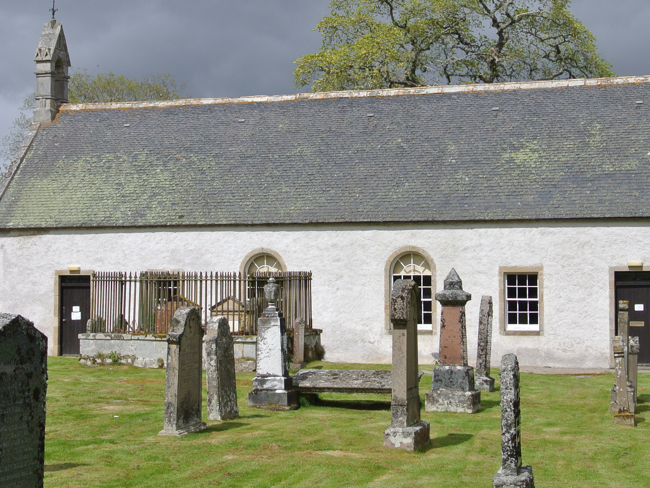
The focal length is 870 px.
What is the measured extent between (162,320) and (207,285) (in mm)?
1857

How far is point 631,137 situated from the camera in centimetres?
2553

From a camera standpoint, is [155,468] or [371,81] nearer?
[155,468]

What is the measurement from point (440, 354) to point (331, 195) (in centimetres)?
1108

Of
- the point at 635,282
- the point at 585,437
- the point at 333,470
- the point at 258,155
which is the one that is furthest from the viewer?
the point at 258,155

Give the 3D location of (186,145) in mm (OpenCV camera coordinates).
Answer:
(-4681, -3332, 29529)

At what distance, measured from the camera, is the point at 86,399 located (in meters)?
16.9

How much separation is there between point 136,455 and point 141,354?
460 inches

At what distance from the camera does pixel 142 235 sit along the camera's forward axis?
26.9 m

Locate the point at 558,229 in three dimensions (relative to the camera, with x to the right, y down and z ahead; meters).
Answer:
(6.38, -0.39, 23.78)

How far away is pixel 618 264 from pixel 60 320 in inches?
662

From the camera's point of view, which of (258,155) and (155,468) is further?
(258,155)

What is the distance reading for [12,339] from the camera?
192 inches

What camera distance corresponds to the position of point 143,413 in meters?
15.1

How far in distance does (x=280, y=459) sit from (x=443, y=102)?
1925 cm

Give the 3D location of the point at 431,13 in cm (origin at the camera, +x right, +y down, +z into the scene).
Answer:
(484, -1043, 3916)

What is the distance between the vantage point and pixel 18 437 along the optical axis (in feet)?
16.2

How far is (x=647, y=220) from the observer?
2311cm

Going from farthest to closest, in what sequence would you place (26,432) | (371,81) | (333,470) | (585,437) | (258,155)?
(371,81)
(258,155)
(585,437)
(333,470)
(26,432)

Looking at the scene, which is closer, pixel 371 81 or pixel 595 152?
pixel 595 152

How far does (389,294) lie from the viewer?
25.1 m

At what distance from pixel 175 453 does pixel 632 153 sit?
18.1 m

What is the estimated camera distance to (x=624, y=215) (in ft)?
76.1
